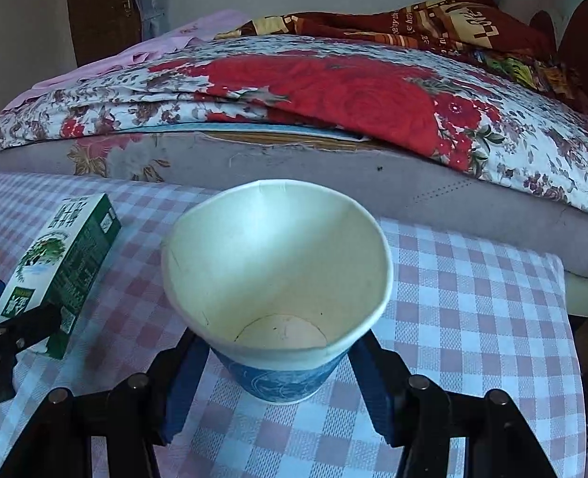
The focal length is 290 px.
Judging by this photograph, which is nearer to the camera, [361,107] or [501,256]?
[501,256]

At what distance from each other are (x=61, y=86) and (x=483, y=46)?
1.218m

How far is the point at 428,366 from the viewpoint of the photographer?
0.135 metres

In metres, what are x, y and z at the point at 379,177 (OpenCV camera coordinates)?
(0.082, -0.059, 0.265)

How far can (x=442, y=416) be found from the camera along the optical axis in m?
0.055

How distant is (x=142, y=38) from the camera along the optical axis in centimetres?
134.7

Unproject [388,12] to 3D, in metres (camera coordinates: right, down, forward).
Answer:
(0.457, -1.048, 0.984)

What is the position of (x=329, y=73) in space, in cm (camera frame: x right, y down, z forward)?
(4.1, -18.2, 28.0)

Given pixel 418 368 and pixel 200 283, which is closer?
pixel 200 283

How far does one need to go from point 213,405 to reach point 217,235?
3.47 inches

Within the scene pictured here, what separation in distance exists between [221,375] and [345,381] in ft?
0.210

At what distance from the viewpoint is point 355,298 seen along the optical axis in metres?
0.102

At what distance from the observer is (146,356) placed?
141 mm

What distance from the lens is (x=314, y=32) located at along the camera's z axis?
0.818 meters

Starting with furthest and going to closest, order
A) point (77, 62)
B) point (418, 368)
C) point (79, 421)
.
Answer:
point (77, 62), point (418, 368), point (79, 421)

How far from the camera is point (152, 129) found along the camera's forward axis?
0.298m

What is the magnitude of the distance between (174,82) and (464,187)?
0.335m

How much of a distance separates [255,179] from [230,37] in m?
0.893

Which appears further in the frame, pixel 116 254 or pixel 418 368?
pixel 116 254

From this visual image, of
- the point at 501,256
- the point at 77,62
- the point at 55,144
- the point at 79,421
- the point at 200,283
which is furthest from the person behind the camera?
the point at 77,62

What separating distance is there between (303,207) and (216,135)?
0.221 metres

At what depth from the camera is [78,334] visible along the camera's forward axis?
14.5cm

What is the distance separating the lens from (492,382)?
4.82 inches
